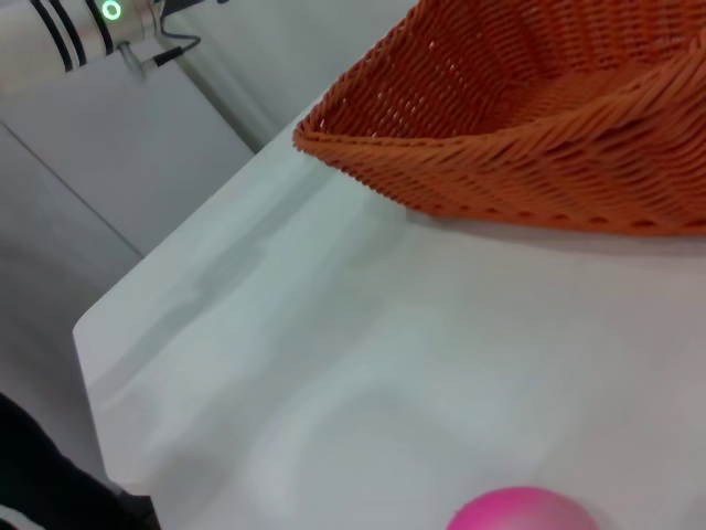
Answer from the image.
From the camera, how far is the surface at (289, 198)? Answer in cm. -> It's 65.9 cm away.
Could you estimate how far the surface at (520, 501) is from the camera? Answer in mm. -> It's roughly 231 mm from the lens.
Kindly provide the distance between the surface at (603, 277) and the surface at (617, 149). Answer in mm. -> Looks like 83 mm.
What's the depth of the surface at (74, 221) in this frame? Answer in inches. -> Estimated at 65.9 in.
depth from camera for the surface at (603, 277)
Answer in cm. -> It's about 30.9 cm away.
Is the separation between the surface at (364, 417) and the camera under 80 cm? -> Yep.
